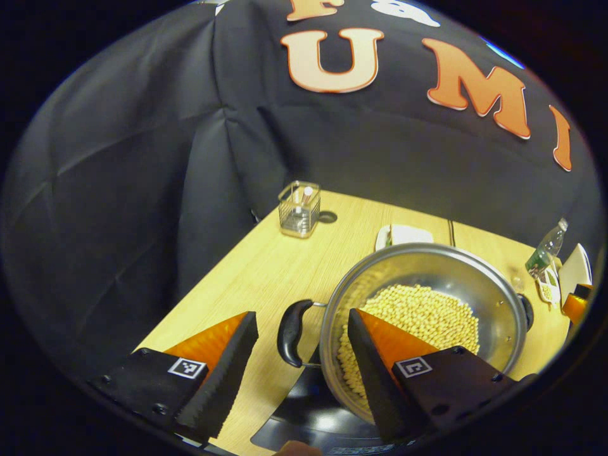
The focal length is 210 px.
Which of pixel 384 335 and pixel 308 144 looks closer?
pixel 384 335

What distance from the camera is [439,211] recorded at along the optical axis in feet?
1.88

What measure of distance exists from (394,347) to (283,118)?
2.314 feet

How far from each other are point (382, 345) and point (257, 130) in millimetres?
762

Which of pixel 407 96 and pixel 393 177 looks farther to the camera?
pixel 393 177

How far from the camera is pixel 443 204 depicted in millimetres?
550

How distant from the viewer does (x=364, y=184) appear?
641mm

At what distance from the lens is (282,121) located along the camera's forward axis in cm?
59.0

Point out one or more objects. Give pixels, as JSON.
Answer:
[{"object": "black induction cooktop", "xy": [304, 415]}, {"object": "steel pot", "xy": [463, 272]}, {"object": "wire basket", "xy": [299, 209]}]

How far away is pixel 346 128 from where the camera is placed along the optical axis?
0.54m

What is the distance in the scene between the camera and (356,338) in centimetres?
11.8

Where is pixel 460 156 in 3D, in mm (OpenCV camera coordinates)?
(465, -245, 431)

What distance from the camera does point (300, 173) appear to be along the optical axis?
0.72m

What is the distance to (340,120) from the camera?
52.7cm

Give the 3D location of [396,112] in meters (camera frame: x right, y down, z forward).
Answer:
(0.269, -0.377, 0.448)

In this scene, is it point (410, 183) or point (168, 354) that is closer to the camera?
point (168, 354)

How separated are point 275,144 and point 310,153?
0.462ft

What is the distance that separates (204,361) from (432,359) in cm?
11.7
